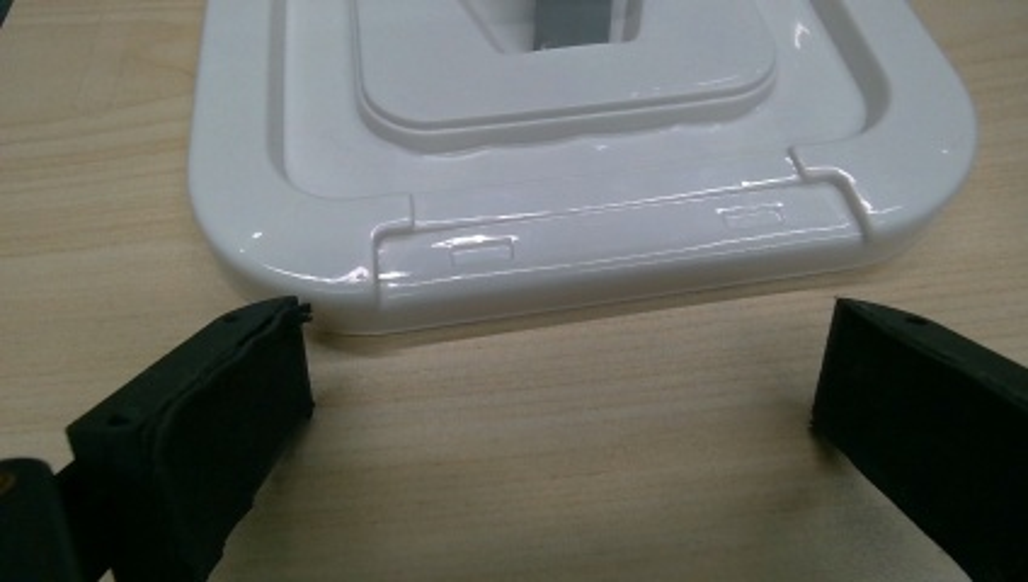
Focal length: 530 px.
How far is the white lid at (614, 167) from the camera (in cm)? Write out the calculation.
True size ≈ 16.3 cm
Opposite edges: (190, 167), (968, 167)
Size in pixels = 968 − 190 = 778 px
Distance from the camera = focal length × true size ÷ size in pixels = 530 × 16.3 ÷ 778 = 11.1 cm
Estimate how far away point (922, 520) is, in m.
0.071
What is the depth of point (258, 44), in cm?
12.5
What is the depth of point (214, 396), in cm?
6.4
